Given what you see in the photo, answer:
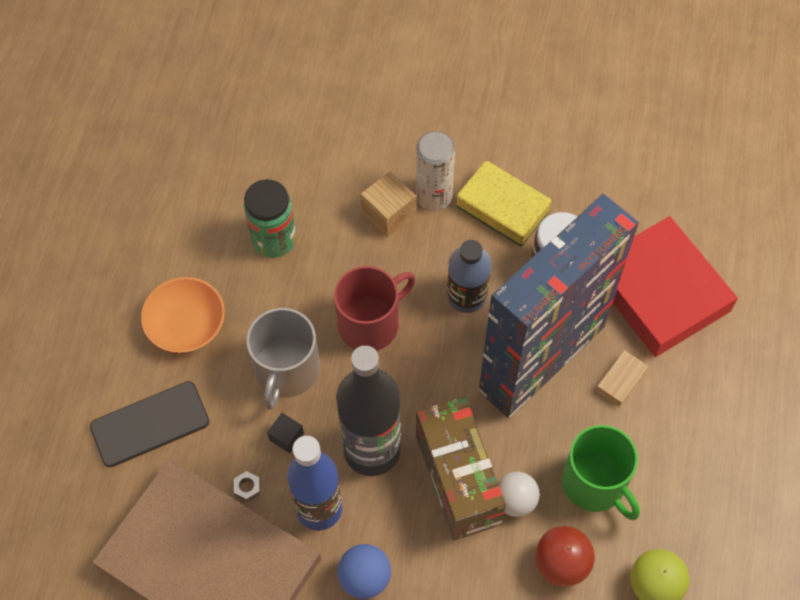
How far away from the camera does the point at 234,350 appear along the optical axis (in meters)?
1.748

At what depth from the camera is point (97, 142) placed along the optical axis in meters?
1.899

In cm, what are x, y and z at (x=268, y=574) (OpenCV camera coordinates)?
(-16.3, 34.0, 157.9)

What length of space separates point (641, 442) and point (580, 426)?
8.3 cm

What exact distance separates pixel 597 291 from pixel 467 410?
221 millimetres

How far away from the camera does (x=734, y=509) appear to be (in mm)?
1645

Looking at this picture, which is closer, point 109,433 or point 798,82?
point 109,433

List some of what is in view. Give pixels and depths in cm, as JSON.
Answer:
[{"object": "bottle", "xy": [314, 485], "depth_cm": 149.5}, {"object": "block", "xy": [388, 204], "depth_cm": 178.4}]

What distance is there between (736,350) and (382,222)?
1.707 ft

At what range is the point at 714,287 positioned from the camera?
173.6cm

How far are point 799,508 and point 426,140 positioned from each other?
69.0cm

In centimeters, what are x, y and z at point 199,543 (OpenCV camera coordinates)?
(-25.2, 30.5, 159.7)

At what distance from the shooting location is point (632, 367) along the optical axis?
171.2 centimetres

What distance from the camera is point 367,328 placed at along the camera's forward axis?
1.677 m

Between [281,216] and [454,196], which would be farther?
[454,196]

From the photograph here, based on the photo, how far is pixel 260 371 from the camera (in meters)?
1.662

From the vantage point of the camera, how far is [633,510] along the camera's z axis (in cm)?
157.2
